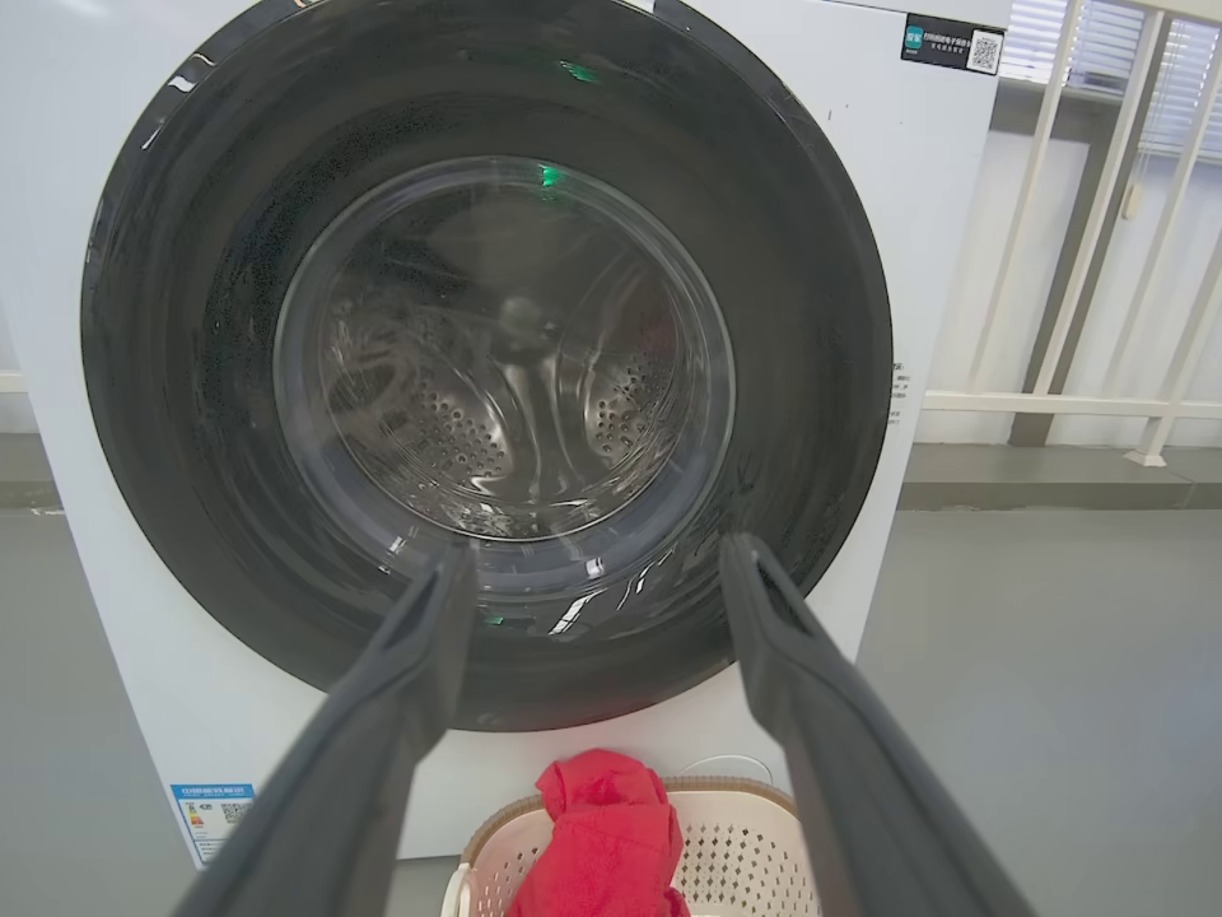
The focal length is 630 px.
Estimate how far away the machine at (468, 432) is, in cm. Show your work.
Physical size ≈ 54.1 cm
Opposite edges: (42, 432), (910, 432)
Size in the image = 910 - 42 = 868 px
Depth = focal length × physical size / size in the image = 630 × 54.1 / 868 = 39.3 cm
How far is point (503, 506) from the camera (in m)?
0.445
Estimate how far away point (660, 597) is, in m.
0.428
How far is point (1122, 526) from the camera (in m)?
1.276
